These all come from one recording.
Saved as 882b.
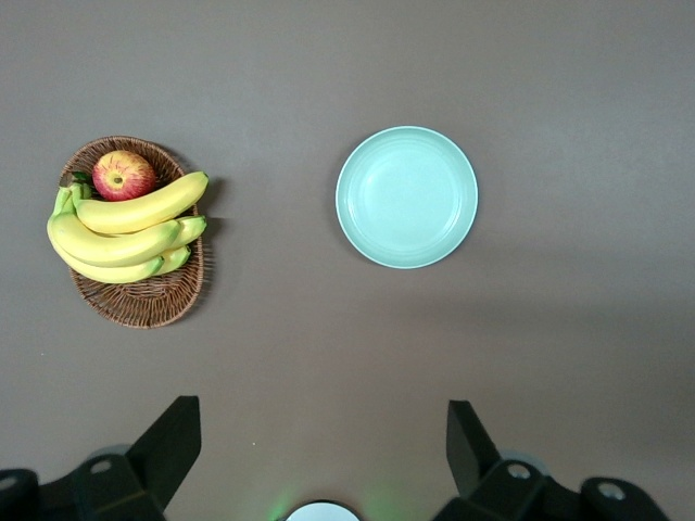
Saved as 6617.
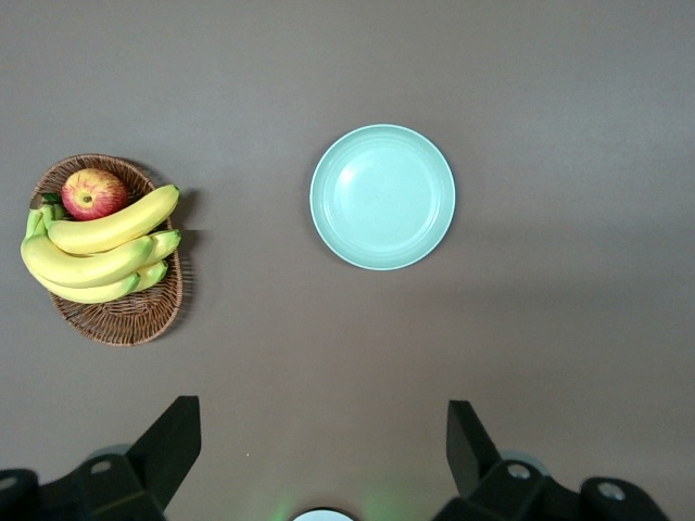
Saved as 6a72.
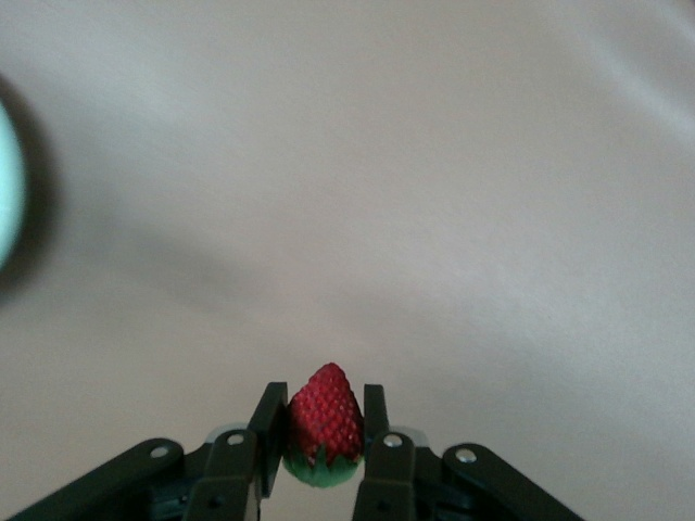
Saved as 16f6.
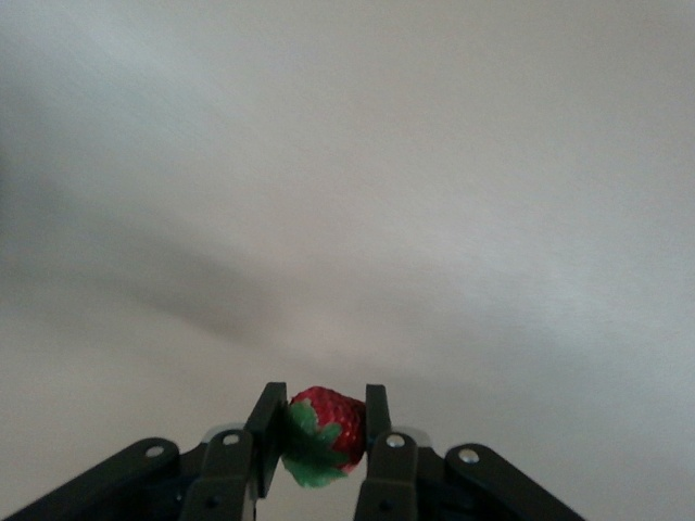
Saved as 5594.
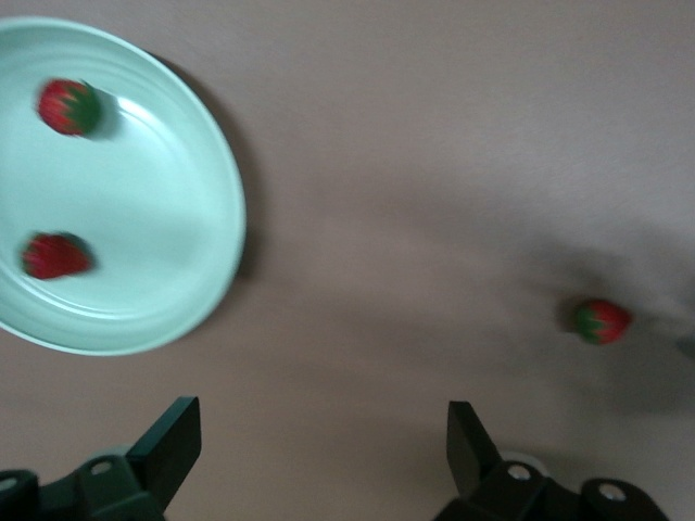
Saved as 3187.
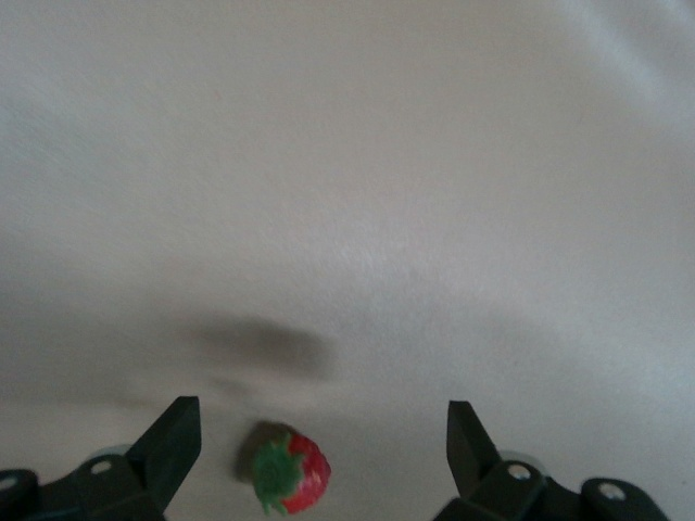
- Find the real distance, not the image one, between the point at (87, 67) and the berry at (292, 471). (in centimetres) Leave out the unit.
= 17.6
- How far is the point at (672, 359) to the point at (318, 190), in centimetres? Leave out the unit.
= 27.1
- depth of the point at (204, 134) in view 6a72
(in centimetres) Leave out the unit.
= 28.3
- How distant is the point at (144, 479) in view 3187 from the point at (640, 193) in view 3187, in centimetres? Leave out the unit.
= 29.2
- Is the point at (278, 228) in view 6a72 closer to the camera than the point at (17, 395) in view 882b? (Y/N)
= Y
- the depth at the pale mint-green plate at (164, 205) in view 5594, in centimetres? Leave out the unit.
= 26.9
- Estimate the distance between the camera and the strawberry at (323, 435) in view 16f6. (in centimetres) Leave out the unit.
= 13.5
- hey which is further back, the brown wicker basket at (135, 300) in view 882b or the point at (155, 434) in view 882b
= brown wicker basket at (135, 300) in view 882b
